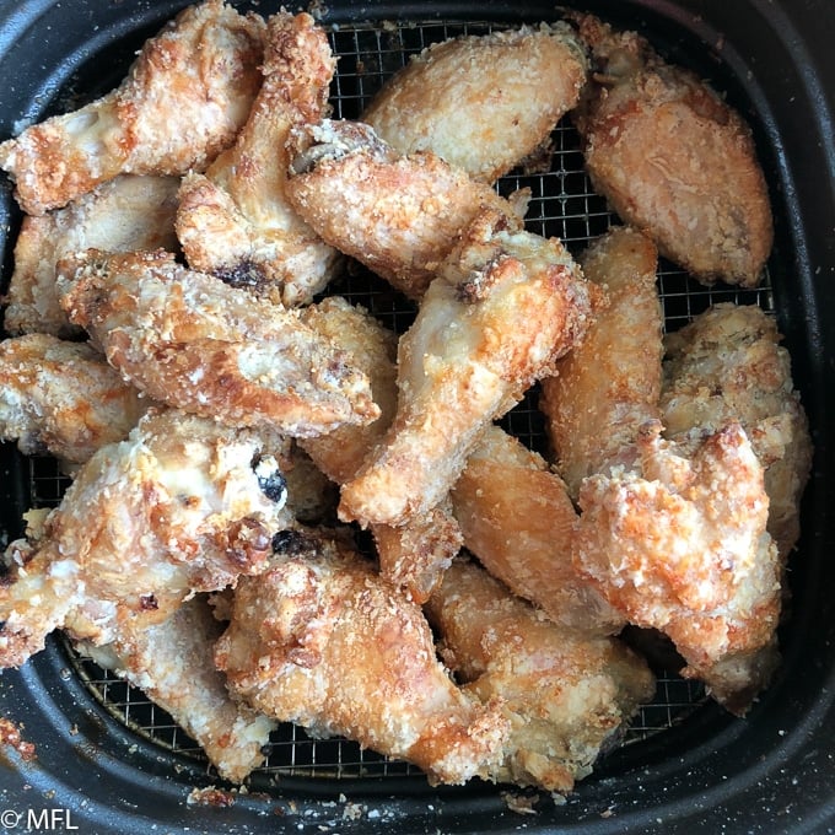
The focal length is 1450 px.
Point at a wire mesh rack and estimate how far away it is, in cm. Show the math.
Location: (544, 217)
Edges: (274, 770), (495, 27)
Apparent size = √((495 - 274)² + (770 - 27)²) = 775 px
Physical size ≈ 22.4 cm
Depth = focal length × physical size / apparent size = 1450 × 22.4 / 775 = 41.9 cm
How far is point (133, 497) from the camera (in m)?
0.350
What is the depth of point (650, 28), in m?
0.411
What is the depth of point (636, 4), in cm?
40.6
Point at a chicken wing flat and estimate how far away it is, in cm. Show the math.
Location: (211, 344)
Edges: (59, 275), (373, 418)
Apparent size = √((373 - 59)² + (418 - 275)²) = 345 px
Physical size ≈ 8.5 cm
Depth = focal length × physical size / apparent size = 1450 × 8.5 / 345 = 35.7 cm
